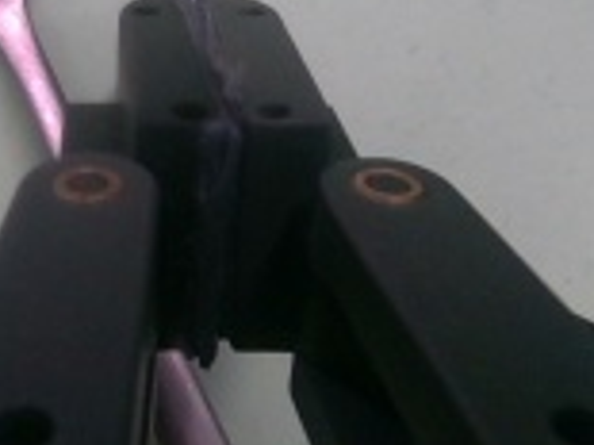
What's the z-distance of the surface at 185,416 from the camera?
A: 15.9 cm B: 6.3 cm C: 3.9 cm D: 10.0 cm
Answer: D: 10.0 cm
What's the z-distance of the surface at 404,40 from the camera?
A: 6.3 cm B: 12.7 cm C: 25.6 cm D: 51.8 cm
Answer: B: 12.7 cm
What's the z-distance of the surface at 28,21 from the camera?
A: 10.4 cm B: 19.3 cm
Answer: A: 10.4 cm
What's the z-distance of the surface at 105,124 from the camera?
A: 8.5 cm B: 13.4 cm
Answer: A: 8.5 cm
